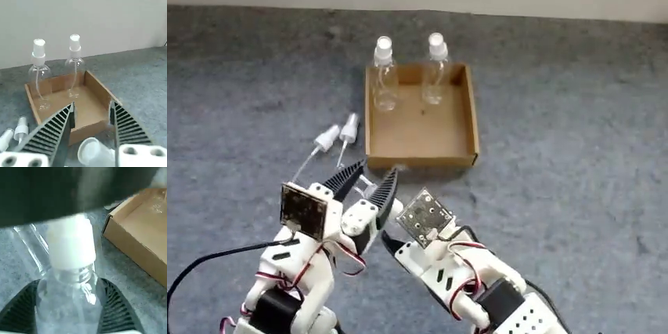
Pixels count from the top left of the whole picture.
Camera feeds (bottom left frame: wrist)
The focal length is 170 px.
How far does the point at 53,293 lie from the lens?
10.3 centimetres

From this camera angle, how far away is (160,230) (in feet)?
0.852

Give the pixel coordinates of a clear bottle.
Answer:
(66,310)

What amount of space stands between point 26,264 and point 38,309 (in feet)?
0.358

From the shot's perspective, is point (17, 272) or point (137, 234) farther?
point (137, 234)

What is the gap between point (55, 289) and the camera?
103 millimetres

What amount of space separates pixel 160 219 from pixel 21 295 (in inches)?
9.59

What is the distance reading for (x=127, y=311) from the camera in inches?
3.61

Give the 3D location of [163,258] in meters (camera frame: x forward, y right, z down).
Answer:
(0.236, 0.107, 0.011)

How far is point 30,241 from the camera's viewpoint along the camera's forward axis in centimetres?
21.8

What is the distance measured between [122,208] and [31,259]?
12.8 cm

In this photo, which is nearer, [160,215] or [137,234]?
[137,234]

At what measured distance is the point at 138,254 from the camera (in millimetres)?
208

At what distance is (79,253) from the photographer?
0.297 feet

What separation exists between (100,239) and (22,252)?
10.3cm

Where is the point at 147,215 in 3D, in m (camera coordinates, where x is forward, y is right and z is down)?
(0.271, 0.098, -0.055)

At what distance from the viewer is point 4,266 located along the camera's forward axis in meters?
0.196

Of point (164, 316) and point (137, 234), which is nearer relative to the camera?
point (164, 316)
